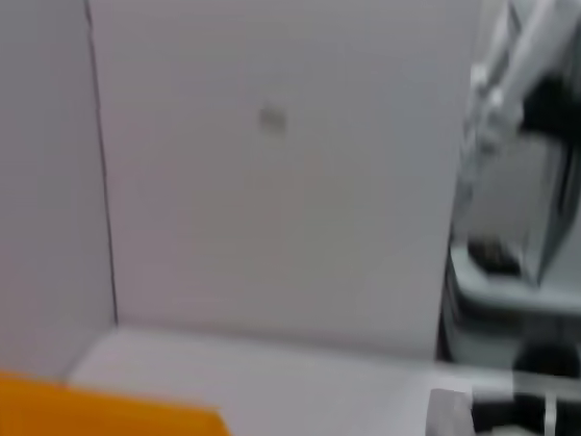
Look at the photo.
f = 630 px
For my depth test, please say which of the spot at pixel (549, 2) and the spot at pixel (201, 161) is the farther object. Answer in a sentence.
Given the spot at pixel (549, 2) and the spot at pixel (201, 161), the farther one from the lens is the spot at pixel (549, 2).

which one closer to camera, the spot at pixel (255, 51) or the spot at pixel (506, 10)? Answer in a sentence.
Of the spot at pixel (255, 51) and the spot at pixel (506, 10), the lower depth value goes to the spot at pixel (255, 51).

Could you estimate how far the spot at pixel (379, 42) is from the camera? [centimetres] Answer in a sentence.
Relative to the camera, the spot at pixel (379, 42) sits at a depth of 64.5 cm.

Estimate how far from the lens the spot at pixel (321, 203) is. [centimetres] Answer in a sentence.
The spot at pixel (321, 203) appears at a camera distance of 71.2 cm.

